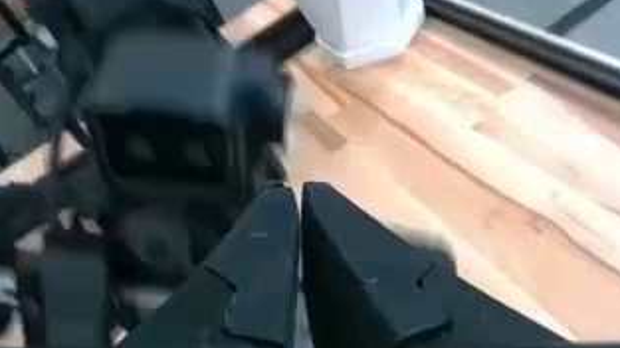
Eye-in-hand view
straight-line distance pixel column 141, row 261 to pixel column 347, row 70 (millimetres) = 571
depth of pixel column 351, row 291 (millimetres) = 78
range to pixel column 323, row 93 (millimetres) = 743
foreground pick, pixel column 347, row 70 vs pixel column 436, row 159 = pixel column 436, row 159
